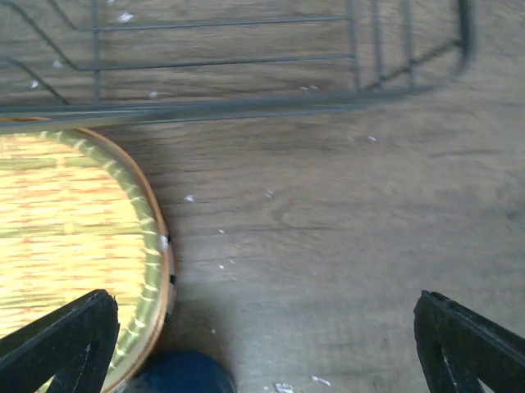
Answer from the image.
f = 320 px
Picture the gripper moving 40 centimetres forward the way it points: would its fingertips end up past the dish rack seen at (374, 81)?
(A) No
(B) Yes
(B)
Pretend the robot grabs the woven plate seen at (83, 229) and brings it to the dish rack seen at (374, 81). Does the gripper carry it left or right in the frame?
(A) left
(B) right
(B)
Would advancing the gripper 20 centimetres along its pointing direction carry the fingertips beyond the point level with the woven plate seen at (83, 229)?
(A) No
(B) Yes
(B)
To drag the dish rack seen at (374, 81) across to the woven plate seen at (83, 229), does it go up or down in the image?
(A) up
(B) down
(B)
